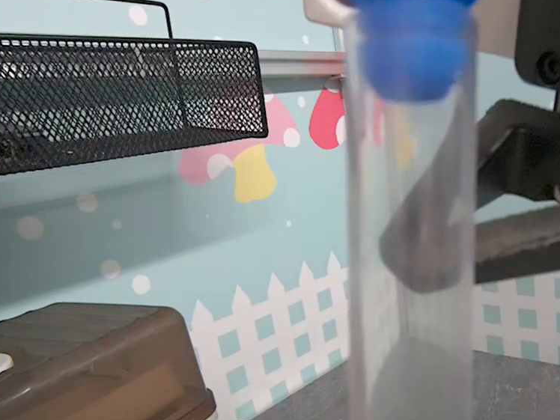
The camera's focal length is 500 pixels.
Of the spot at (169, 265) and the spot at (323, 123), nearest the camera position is the spot at (169, 265).
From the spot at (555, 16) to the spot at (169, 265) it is 60.1 centimetres.
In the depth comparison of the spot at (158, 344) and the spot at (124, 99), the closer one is the spot at (158, 344).
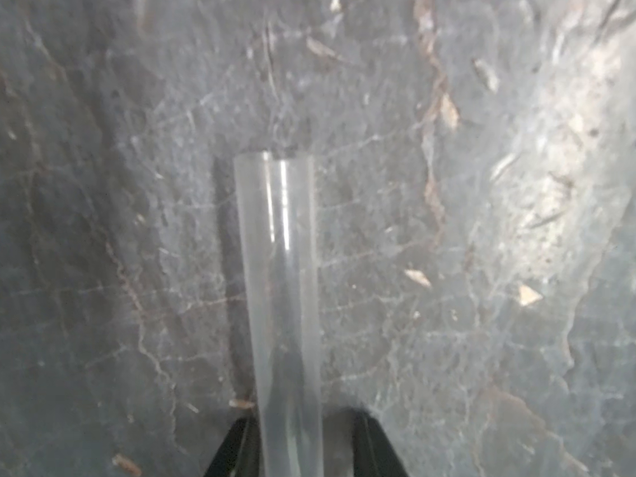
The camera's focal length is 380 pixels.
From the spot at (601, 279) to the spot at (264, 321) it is 7.4 centimetres.
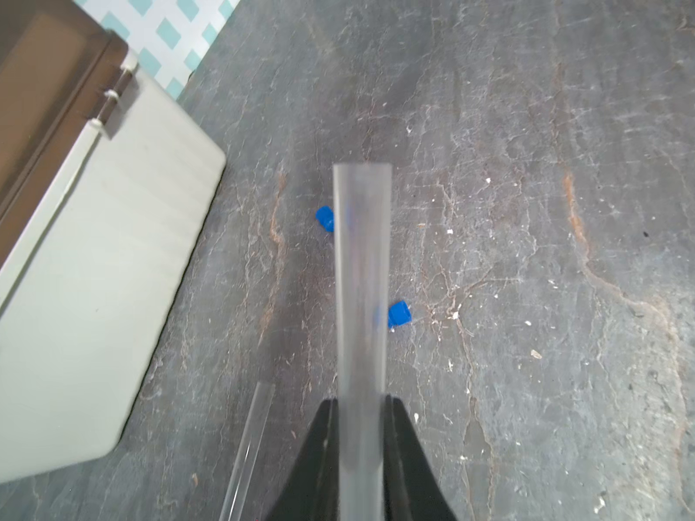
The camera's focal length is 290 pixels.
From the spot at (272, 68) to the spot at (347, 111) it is 16.6 centimetres.
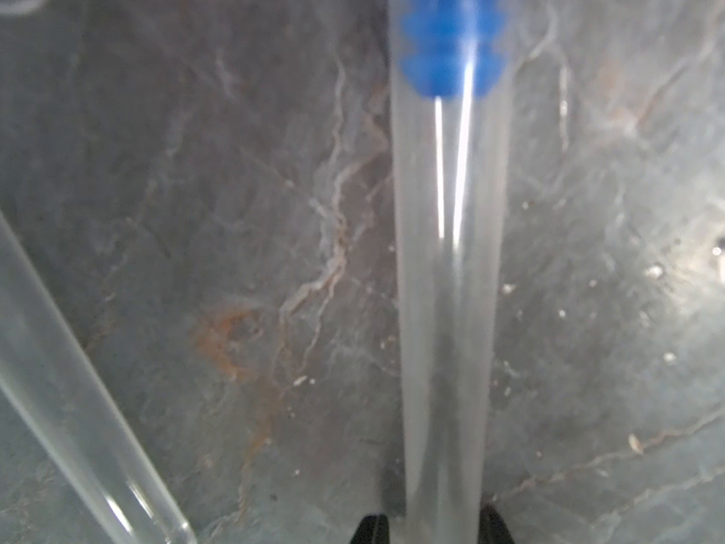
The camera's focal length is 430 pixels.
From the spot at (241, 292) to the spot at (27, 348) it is 6.1 centimetres.
